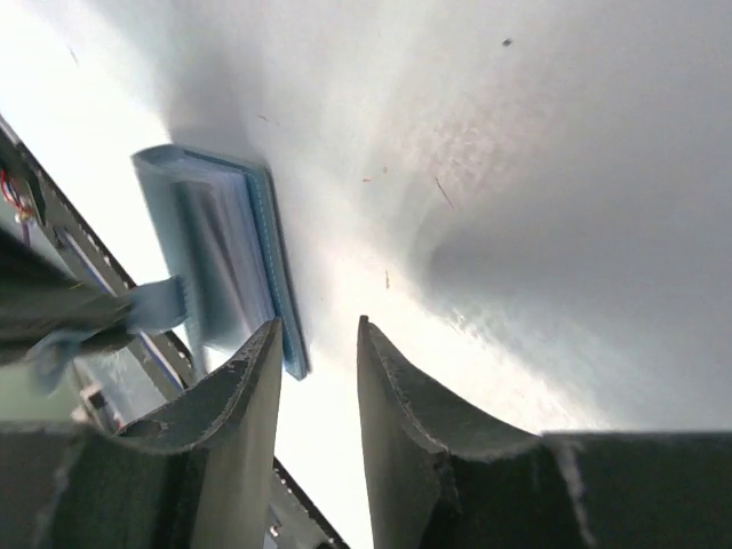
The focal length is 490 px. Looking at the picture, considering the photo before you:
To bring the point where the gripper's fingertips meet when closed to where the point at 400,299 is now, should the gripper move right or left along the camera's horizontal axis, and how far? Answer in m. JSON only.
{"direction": "right", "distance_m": 0.026}

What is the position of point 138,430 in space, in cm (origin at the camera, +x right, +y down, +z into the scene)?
(-3.3, 2.3, 6.9)

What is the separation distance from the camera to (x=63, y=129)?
1.074 ft

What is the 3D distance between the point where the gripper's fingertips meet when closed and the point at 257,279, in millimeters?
61

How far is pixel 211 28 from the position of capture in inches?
6.49

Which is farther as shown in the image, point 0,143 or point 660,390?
point 0,143

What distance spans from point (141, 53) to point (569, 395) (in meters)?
0.210

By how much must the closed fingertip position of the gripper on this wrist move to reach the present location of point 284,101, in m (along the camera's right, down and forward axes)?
(-0.012, -0.073, 0.008)

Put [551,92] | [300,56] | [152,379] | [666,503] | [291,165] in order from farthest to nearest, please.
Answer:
[152,379]
[291,165]
[300,56]
[551,92]
[666,503]

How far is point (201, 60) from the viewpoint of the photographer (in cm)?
17.7

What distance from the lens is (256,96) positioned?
0.164 metres

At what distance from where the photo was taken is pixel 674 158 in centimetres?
9.2

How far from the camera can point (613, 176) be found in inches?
3.97

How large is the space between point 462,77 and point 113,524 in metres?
0.107

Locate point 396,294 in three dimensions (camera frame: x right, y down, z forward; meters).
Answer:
(0.009, 0.006, 0.162)

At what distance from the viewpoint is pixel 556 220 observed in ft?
0.371

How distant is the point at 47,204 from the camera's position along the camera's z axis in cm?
45.7

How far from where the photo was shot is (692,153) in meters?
0.090

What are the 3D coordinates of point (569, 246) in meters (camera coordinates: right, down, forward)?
(0.045, -0.006, 0.114)

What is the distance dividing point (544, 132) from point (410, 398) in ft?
0.203

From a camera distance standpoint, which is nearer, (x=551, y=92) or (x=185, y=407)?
(x=185, y=407)

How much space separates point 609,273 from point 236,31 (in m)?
0.131

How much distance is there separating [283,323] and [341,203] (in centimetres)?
7.5

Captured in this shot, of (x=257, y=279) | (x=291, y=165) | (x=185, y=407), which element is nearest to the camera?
(x=185, y=407)

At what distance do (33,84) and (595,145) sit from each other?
37.9 cm

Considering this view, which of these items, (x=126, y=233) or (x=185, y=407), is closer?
(x=185, y=407)

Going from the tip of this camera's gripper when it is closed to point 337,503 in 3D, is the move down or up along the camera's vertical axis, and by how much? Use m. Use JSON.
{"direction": "down", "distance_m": 0.114}
